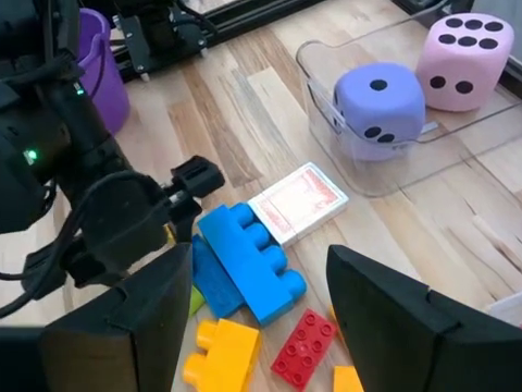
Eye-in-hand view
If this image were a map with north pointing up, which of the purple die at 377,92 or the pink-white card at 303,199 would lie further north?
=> the purple die
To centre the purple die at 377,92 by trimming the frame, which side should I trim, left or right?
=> left
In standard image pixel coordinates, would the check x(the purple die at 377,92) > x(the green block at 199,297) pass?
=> yes
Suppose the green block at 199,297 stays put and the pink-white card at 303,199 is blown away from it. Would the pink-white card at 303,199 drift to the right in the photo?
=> yes
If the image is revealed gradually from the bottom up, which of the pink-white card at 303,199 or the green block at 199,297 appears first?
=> the green block
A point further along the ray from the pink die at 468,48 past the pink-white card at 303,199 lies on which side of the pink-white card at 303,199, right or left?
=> left
